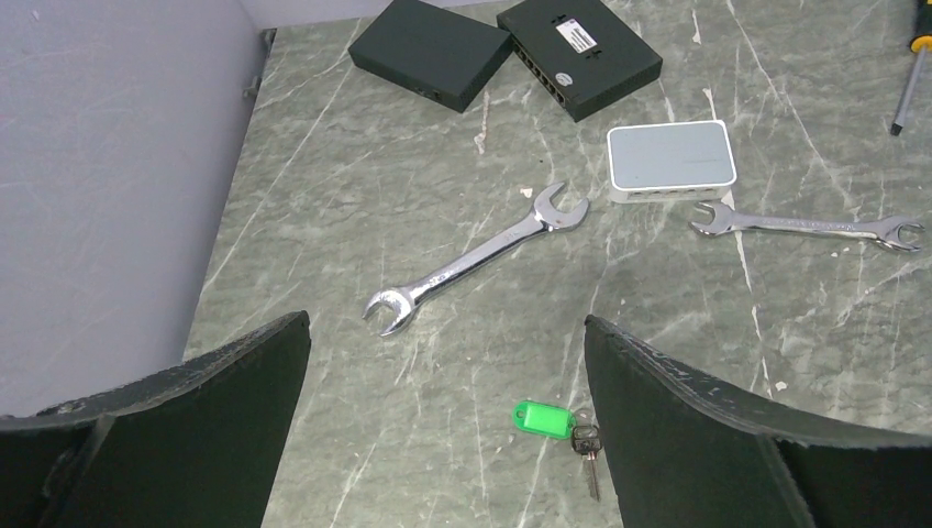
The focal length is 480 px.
Along the gripper's pointing direction, the wrench at pixel <878, 231> lies ahead of the fingertips by 185 millimetres.
Compared with the jaws, the green-tagged key is off to the right.
The side-to-side move that centers the gripper on the wrench at pixel <878, 231> is 340 millimetres to the right.
The green-tagged key has a depth from the camera of 364 millimetres.
